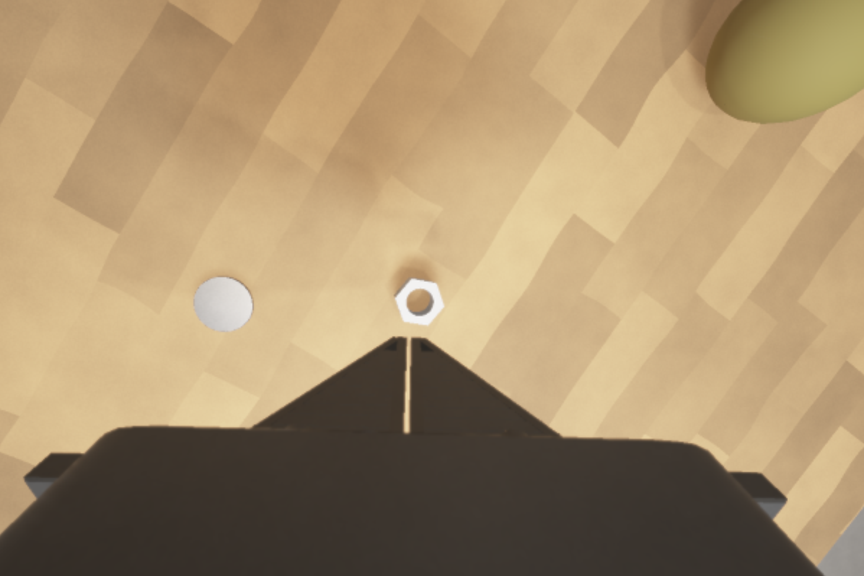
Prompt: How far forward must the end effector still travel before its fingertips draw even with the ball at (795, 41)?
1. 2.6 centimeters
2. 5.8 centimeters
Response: 2.

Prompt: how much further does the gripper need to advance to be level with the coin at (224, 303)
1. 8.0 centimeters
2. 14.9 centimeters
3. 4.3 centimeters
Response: 3.

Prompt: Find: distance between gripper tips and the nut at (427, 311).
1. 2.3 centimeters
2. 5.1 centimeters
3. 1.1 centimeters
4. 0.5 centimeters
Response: 2.

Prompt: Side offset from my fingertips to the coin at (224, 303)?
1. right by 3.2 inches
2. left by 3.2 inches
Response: 2.

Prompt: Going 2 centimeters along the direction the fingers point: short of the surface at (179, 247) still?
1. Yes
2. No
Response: 1.

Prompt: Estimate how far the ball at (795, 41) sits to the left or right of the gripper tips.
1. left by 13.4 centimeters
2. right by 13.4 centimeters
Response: 2.

